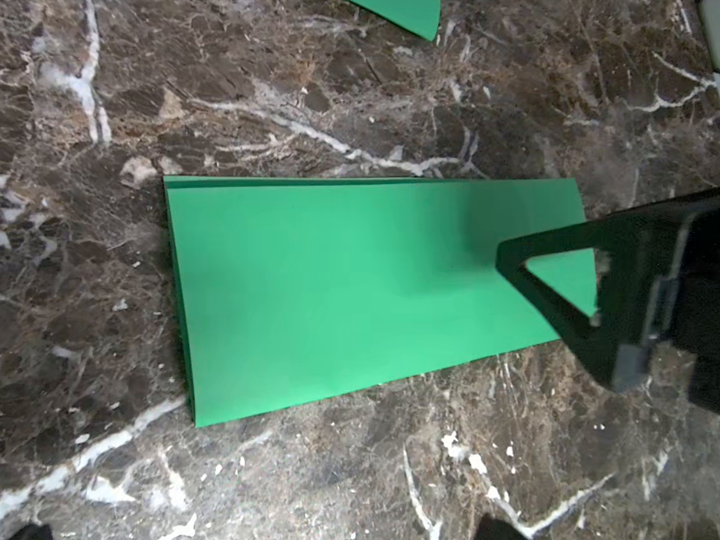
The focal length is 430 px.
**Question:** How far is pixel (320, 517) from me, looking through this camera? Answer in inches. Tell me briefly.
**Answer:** From where the picture was taken, pixel (320, 517) is about 8.0 inches away.

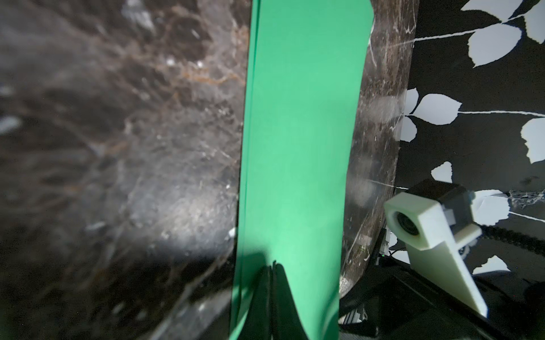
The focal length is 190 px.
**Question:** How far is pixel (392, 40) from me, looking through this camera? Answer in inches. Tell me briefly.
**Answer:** From where the picture was taken, pixel (392, 40) is about 10.3 inches away.

